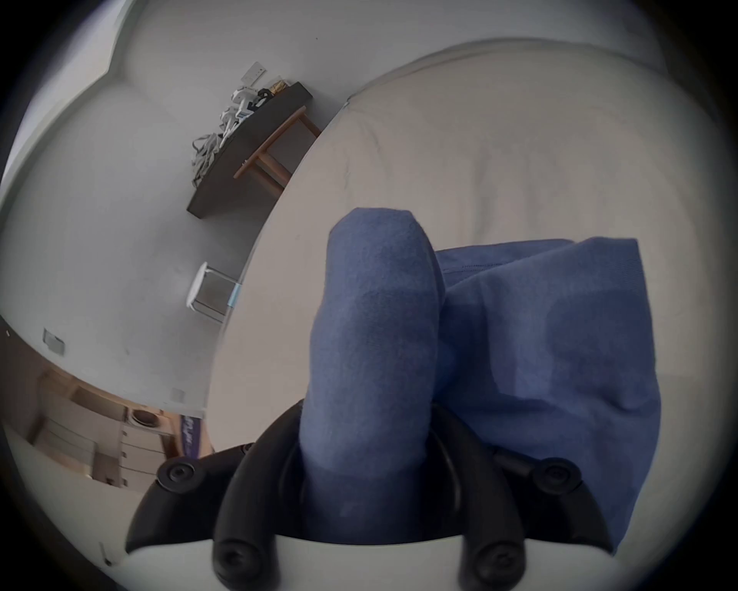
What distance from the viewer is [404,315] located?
66mm

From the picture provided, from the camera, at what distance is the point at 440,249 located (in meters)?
0.173

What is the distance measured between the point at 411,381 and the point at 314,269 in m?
0.220

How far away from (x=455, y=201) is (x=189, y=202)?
70.18 inches

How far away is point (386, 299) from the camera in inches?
2.59

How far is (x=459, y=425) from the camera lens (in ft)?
0.232

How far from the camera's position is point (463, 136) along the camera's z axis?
0.217m

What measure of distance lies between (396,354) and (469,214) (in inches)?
6.35

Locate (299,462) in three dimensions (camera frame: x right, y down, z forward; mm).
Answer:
(-25, 59, 60)

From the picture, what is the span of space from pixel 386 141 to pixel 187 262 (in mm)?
1563

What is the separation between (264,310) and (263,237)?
20.8cm

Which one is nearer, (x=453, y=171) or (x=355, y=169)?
(x=453, y=171)

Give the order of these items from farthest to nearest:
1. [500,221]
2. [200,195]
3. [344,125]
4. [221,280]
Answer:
[221,280] → [200,195] → [344,125] → [500,221]

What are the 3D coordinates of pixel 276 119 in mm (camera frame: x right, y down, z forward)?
(-426, -811, 723)

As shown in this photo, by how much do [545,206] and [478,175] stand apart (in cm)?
7.8

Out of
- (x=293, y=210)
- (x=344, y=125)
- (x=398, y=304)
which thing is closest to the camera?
(x=398, y=304)

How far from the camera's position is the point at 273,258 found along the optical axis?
0.344 m

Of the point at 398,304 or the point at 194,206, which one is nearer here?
the point at 398,304

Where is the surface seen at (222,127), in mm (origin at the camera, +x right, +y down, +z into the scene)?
(-918, -1056, 886)

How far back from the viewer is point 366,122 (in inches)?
16.52

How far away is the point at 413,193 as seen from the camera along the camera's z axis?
0.219 m

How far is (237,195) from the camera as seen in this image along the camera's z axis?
143.3 cm

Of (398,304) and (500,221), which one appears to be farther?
(500,221)
